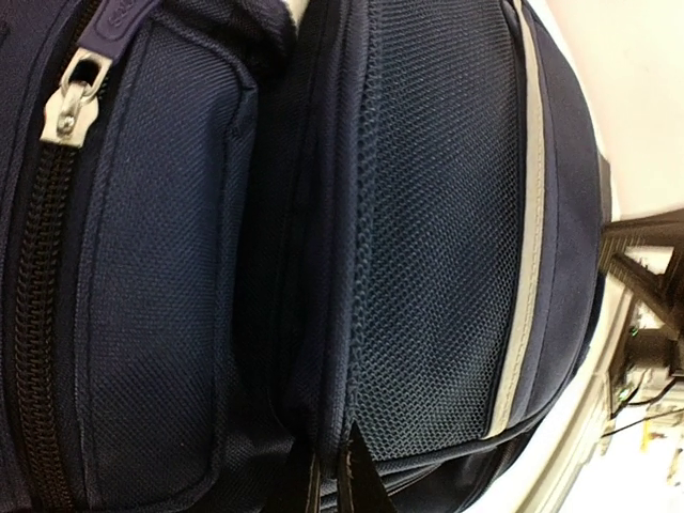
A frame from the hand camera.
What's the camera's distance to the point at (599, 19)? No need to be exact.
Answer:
0.37 m
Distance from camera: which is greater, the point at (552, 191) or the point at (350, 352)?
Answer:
The point at (552, 191)
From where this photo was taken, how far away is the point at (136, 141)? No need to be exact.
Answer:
0.07 m
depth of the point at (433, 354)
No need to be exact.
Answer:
0.10 m
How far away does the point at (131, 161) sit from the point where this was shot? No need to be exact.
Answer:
0.07 m
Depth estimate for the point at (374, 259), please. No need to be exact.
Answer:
0.09 m
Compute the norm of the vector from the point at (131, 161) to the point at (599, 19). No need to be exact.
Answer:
0.63 m
